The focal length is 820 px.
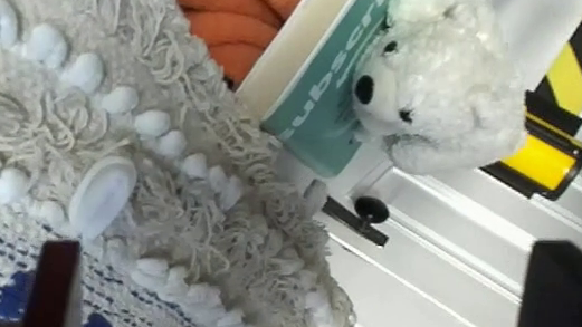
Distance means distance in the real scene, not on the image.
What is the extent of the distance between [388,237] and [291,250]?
0.991 m

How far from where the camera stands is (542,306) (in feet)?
0.534

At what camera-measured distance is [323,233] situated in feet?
1.610

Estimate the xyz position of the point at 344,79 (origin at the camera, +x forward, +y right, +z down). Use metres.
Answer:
(0.505, 0.030, -0.050)

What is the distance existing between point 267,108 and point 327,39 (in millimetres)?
47

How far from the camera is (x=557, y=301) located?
0.516ft

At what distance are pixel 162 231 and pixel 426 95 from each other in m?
0.185

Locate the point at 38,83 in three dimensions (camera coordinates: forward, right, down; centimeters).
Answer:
(27.6, -8.8, -2.8)

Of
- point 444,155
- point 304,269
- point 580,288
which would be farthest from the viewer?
point 444,155

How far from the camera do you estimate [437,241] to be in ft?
4.742

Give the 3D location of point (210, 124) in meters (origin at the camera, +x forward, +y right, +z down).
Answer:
(0.359, -0.036, -0.017)

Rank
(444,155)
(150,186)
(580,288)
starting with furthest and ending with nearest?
(444,155) > (150,186) > (580,288)

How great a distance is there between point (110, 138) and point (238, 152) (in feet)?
0.271

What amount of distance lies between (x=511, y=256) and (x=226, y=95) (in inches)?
47.28

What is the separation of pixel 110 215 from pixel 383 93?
21.4 cm

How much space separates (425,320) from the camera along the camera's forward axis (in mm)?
1296

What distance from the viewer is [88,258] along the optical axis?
30.8 cm

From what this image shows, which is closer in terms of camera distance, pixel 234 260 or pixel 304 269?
pixel 234 260

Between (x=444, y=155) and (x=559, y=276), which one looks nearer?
(x=559, y=276)

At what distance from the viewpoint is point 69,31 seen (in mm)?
282

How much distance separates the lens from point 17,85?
27.1 cm

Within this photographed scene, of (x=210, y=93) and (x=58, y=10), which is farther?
(x=210, y=93)

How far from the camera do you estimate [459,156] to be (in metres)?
0.534
